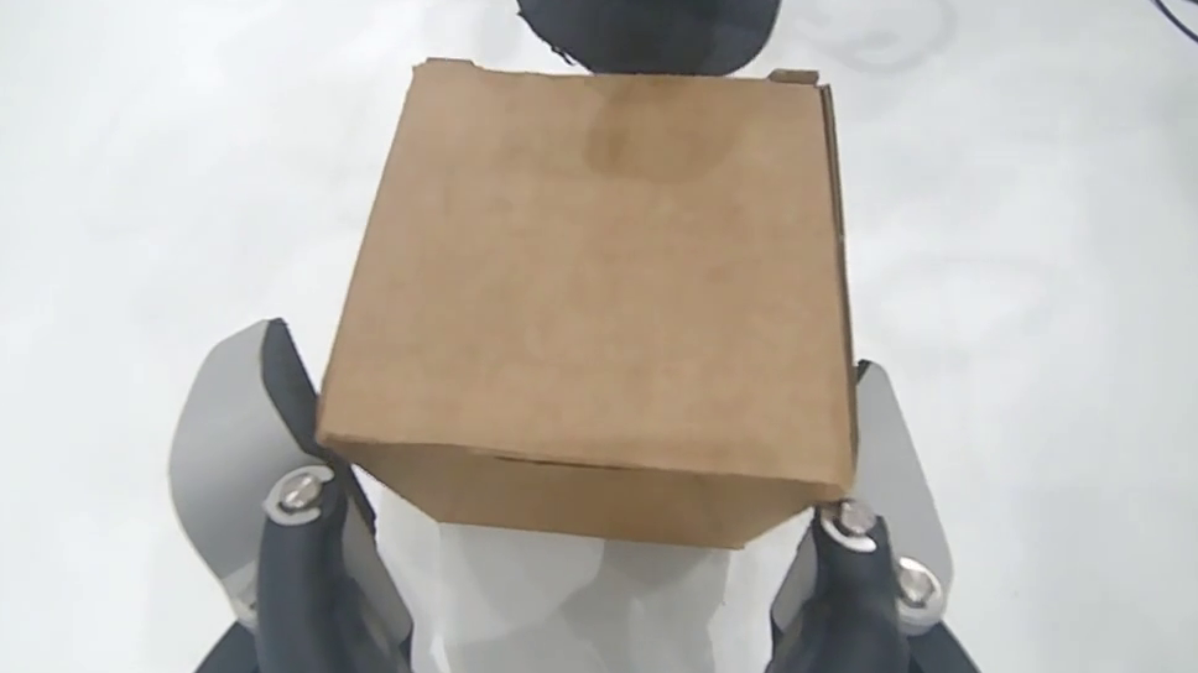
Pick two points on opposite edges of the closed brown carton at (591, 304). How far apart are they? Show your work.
Real size ~ 8.0 cm
Endpoints: (346, 293), (850, 316)
Size in pixels = sqrt((850 - 346)**2 + (316 - 293)**2) = 505 px
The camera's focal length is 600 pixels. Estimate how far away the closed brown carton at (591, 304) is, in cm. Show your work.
Distance from the camera = focal length * real size / size in pixels = 600 * 8.0 / 505 = 9.5 cm
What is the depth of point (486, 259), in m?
0.096
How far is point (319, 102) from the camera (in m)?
0.227
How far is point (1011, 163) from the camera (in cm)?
20.9
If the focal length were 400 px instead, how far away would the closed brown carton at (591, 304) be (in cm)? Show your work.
Distance from the camera = focal length * real size / size in pixels = 400 * 8.0 / 505 = 6.3 cm
